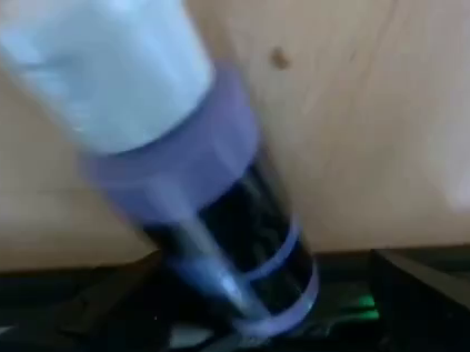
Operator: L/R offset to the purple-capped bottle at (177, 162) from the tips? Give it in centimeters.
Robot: 2.0 centimetres left
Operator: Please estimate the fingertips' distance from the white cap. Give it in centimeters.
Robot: 7.4 centimetres
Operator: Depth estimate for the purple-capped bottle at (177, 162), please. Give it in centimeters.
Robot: 6.3 centimetres
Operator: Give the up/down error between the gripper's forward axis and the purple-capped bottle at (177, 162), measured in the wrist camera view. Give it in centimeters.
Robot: 4.0 centimetres up
